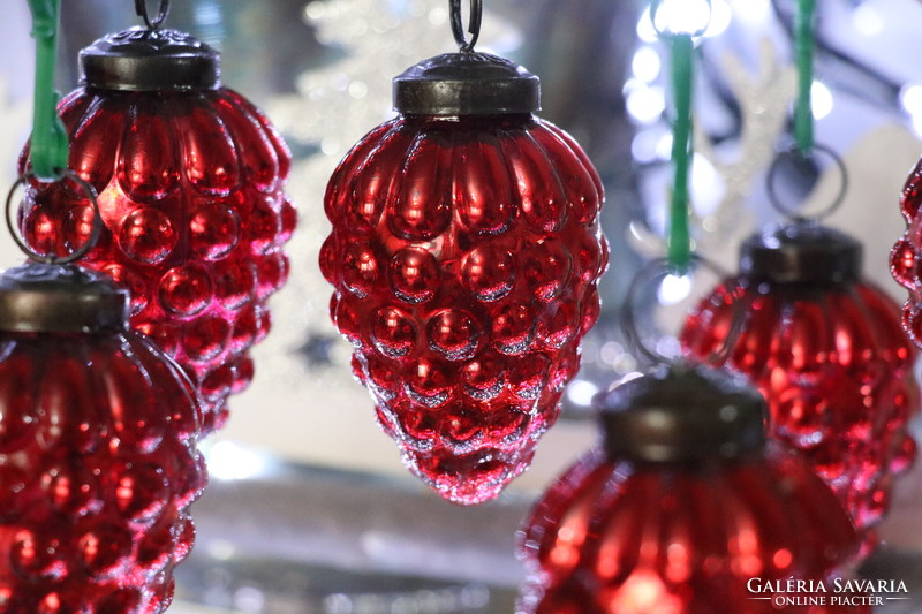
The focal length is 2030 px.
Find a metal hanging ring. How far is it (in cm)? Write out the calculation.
Location: (670, 270)
Edge pixels: (621, 308), (743, 311)
Size in the image = sqrt((743 - 621)^2 + (311 - 308)^2) = 122 px
Real size: about 1.9 cm
Depth = focal length * real size / size in the image = 2030 * 1.9 / 122 = 31.6 cm
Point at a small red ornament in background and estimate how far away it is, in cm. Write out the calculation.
Location: (466, 270)
Edge pixels: (466, 52), (466, 501)
Size in the image = 501 - 52 = 449 px
Real size: about 8.2 cm
Depth = focal length * real size / size in the image = 2030 * 8.2 / 449 = 37.1 cm
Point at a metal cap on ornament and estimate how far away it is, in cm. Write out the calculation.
Location: (682, 416)
Edge pixels: (599, 418), (765, 414)
Size in the image = sqrt((765 - 599)^2 + (418 - 414)^2) = 166 px
Real size: about 2.4 cm
Depth = focal length * real size / size in the image = 2030 * 2.4 / 166 = 29.3 cm
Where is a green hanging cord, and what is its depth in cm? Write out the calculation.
Location: (681, 149)
Edge pixels: (679, 268), (684, 33)
Size in the image = sqrt((684 - 679)^2 + (268 - 33)^2) = 235 px
Real size: about 3.8 cm
Depth = focal length * real size / size in the image = 2030 * 3.8 / 235 = 32.8 cm
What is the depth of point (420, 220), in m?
0.36
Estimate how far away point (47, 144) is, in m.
0.34
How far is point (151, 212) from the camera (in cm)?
38.0
